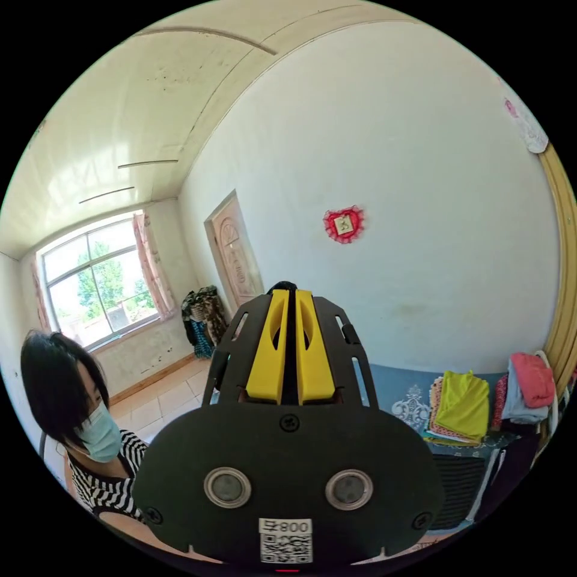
[request] How much distance separates the camera from the surface at column 192, row 211?
[reply] about 2.54 m
[request] depth from camera for the surface at column 198, row 319
[reply] about 2.48 m
[request] Need depth of the surface at column 152, row 390 from the camera.
[reply] about 2.20 m
[request] The surface at column 157, row 357 closer than the surface at column 287, row 156?
[reply] nope
[request] What's the camera depth reading for the surface at column 169, row 332?
[reply] about 2.78 m
[request] Estimate, in the real 3D scene, the distance from the surface at column 169, row 332 to the surface at column 192, row 211.
[reply] about 2.33 m
[request] In this image, is the surface at column 411, row 198 over 0.3 m away from the camera?
[reply] yep
